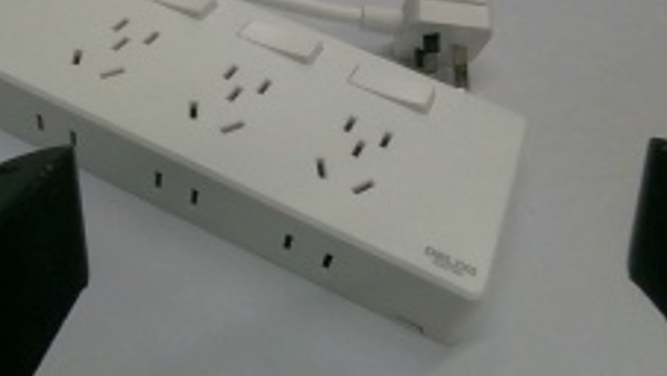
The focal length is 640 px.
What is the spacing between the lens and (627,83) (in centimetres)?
30.8

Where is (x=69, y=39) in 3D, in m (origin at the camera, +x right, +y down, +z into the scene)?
(-0.089, -0.050, 0.206)

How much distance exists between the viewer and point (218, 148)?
189 millimetres

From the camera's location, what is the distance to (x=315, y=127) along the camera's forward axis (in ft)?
0.668

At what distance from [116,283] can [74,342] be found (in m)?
0.020

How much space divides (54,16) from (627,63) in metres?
0.265

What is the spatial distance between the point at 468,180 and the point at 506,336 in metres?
0.048

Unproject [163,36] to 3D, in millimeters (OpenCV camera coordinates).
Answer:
(-60, -53, 217)

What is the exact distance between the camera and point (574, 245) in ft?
0.750

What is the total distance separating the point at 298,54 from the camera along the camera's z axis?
223mm

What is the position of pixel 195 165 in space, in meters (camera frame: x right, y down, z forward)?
(-0.040, -0.007, 0.184)

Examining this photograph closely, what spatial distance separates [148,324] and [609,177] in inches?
7.26

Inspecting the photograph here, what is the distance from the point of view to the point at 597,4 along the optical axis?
1.174 feet

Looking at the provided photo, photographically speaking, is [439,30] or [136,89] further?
[439,30]

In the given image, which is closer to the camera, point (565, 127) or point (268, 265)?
point (268, 265)

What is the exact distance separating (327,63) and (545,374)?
122 millimetres

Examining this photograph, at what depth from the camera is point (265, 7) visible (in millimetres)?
287

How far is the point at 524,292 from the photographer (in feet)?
0.689

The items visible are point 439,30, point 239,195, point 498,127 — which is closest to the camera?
point 239,195

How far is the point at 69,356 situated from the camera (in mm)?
163

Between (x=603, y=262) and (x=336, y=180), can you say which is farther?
(x=603, y=262)

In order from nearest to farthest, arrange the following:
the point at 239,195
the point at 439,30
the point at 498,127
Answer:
the point at 239,195 → the point at 498,127 → the point at 439,30

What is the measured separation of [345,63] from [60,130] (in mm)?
100
